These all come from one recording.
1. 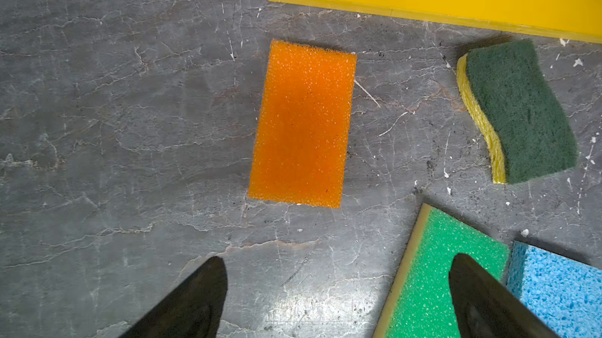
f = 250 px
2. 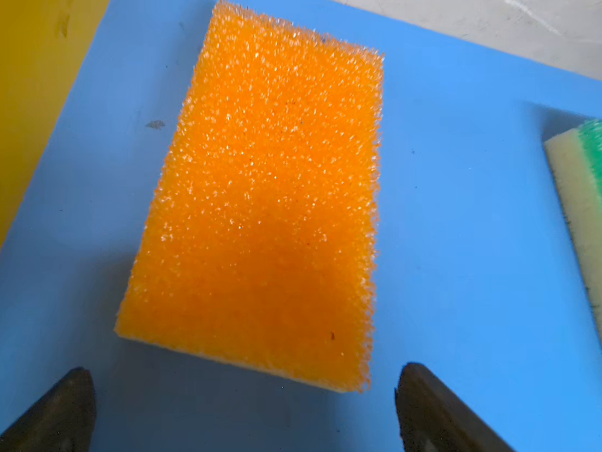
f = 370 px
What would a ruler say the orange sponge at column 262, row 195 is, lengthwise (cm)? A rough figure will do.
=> I'd guess 11 centimeters.
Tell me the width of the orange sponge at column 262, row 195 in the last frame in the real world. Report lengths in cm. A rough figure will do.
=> The orange sponge at column 262, row 195 in the last frame: about 7 centimeters.
